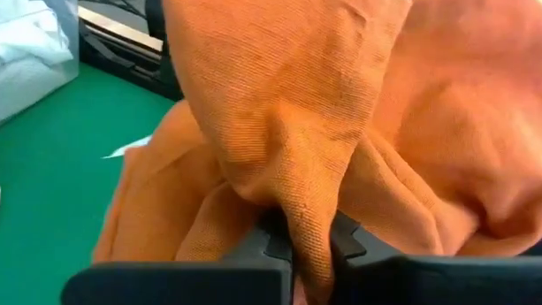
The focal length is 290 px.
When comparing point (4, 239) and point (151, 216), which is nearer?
point (151, 216)

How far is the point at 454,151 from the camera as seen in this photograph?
0.129m

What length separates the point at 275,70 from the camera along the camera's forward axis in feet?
0.285

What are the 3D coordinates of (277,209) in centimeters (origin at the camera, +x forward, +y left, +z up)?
(8.4, -0.2, -1.7)

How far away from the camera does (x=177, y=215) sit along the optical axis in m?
0.115

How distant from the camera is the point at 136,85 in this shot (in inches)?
18.04

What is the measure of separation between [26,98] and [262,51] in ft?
1.222

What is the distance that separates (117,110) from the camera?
1.320 ft

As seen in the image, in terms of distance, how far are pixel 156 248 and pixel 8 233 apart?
0.751ft

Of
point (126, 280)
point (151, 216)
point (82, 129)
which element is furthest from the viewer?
point (82, 129)

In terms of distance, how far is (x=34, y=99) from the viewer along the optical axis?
0.338 m

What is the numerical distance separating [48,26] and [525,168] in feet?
1.508

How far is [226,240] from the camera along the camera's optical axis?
0.094 metres

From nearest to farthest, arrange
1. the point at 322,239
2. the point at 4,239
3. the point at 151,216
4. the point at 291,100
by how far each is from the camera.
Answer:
the point at 322,239, the point at 291,100, the point at 151,216, the point at 4,239

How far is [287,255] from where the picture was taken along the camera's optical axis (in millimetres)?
61

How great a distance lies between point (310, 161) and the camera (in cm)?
8.1

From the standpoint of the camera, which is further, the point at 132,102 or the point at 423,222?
the point at 132,102

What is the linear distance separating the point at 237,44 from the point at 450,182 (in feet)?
0.373

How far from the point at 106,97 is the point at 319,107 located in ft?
1.373

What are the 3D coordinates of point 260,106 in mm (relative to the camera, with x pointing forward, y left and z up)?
(87, 3, 14)

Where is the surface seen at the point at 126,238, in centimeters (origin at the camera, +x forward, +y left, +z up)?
(11.5, 5.9, -3.5)

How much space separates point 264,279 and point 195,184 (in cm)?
8.7

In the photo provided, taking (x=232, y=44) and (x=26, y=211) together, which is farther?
(x=26, y=211)
